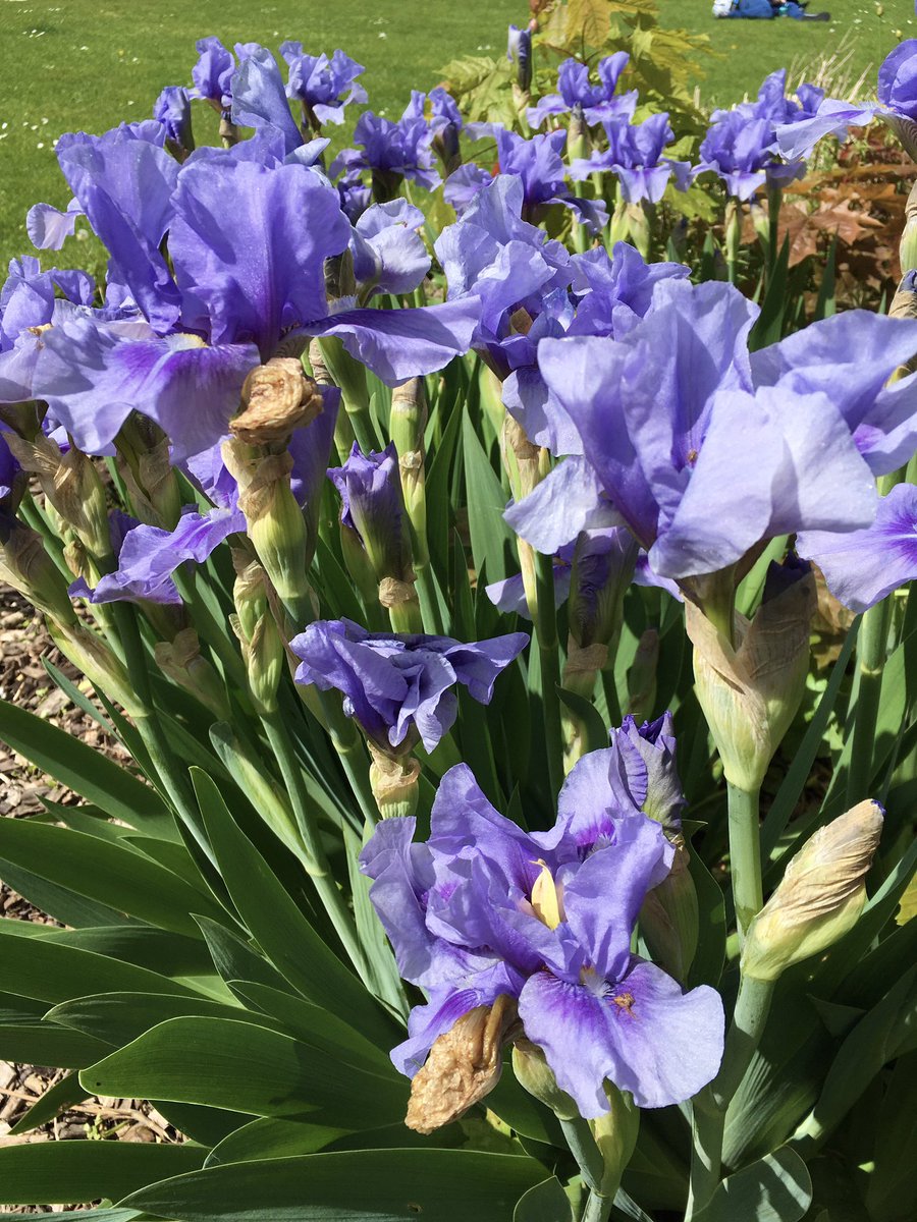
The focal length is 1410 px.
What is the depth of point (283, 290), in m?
0.351
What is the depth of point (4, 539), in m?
0.451
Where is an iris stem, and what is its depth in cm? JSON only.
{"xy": [313, 842], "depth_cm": 48.1}
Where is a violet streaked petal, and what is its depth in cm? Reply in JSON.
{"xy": [140, 384], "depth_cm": 32.9}
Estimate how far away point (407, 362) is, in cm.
35.4
